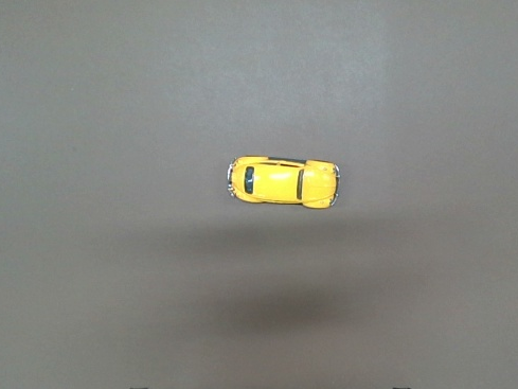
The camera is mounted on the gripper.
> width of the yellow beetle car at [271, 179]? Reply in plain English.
The yellow beetle car at [271, 179] is roughly 4.3 centimetres across.
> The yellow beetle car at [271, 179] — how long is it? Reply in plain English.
Tip to tip, the yellow beetle car at [271, 179] measures about 10.8 centimetres.
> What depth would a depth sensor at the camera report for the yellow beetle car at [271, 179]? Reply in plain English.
In camera coordinates, the yellow beetle car at [271, 179] has a depth of 38.9 centimetres.
